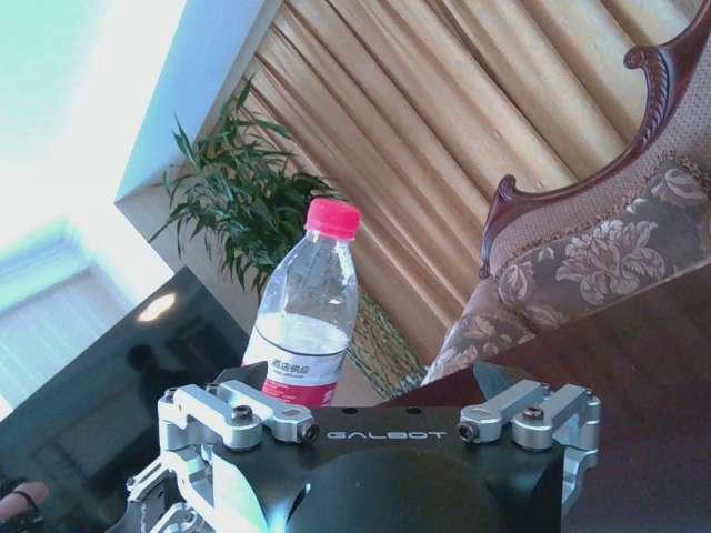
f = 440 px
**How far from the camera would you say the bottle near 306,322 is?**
28 cm

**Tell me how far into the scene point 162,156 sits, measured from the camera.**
272 cm

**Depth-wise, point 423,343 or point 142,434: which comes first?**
point 142,434

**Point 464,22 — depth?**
200 cm

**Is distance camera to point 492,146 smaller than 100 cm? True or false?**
false

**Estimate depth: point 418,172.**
245 cm

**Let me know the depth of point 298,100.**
261 cm

